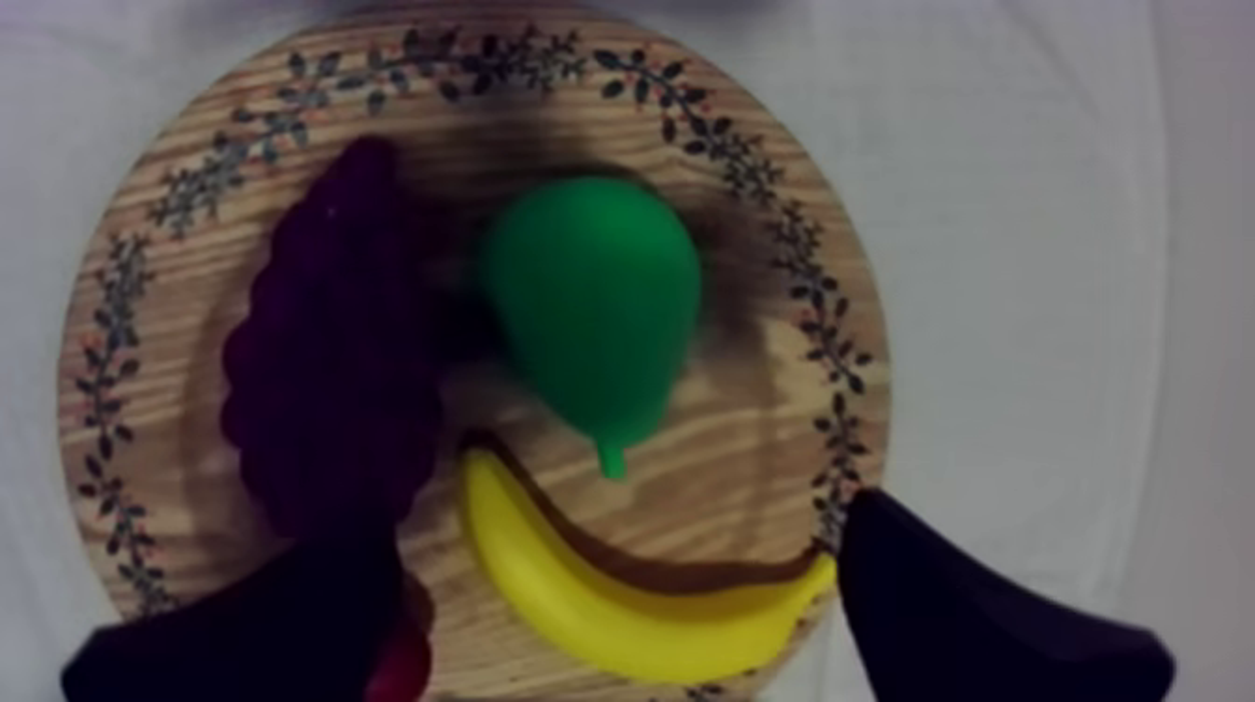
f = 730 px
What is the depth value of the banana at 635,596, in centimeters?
Roughly 24.0 centimeters.
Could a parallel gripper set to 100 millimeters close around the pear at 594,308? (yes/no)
yes
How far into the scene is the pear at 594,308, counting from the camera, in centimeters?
19.3 centimeters, roughly.
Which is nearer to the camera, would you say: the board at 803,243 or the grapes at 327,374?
The grapes, I think.
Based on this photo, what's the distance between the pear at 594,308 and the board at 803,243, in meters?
Estimated: 0.091 meters.
